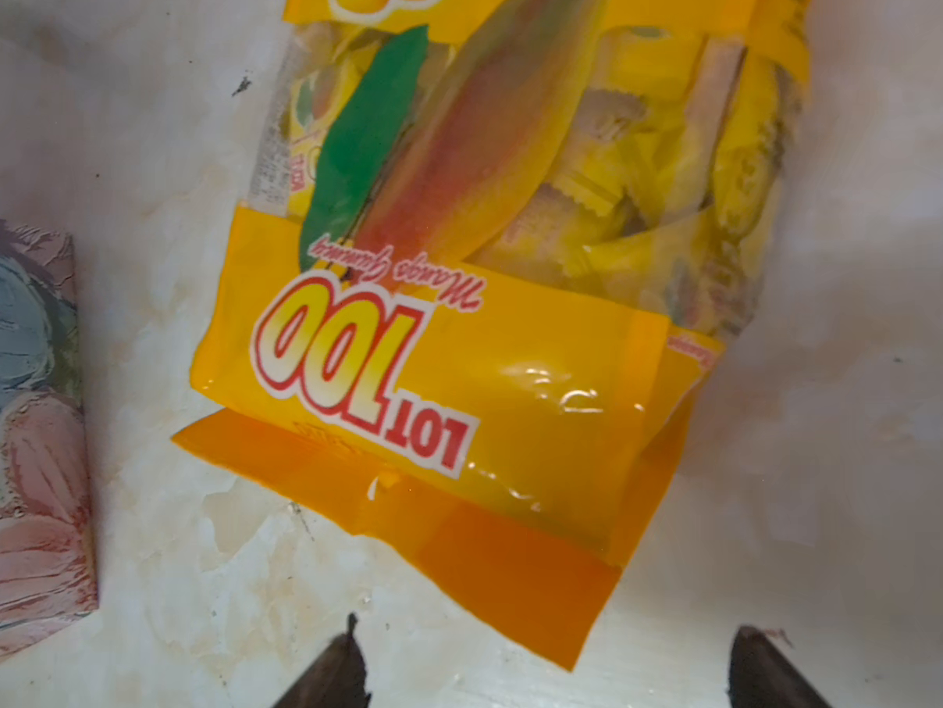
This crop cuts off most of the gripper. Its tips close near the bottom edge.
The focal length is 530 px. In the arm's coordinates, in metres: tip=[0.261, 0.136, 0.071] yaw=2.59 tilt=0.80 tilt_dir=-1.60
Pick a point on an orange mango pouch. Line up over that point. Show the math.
Orange mango pouch: pixel (503, 282)
Where the gripper would land: (635, 593)
Offset right in the image: about -0.008 m
Offset up in the image: about 0.068 m
Image right, in the arm's axes = (cos(yaw), sin(yaw)) = (cos(2.59), sin(2.59)) = (-0.852, 0.524)
Image up, in the arm's axes = (-sin(yaw), cos(yaw)) = (-0.524, -0.852)
Move = offset right * image right + offset up * image up = -0.008 * (-0.852, 0.524) + 0.068 * (-0.524, -0.852) = (-0.029, -0.062) m
Target = tip + move = (0.261, 0.136) + (-0.029, -0.062) = (0.232, 0.074) m
Length of the move = sqrt((-0.029)^2 + (-0.062)^2) = 0.068 m
Lined up to begin with (within 0.02 m)? 0.068 >= 0.02, so no
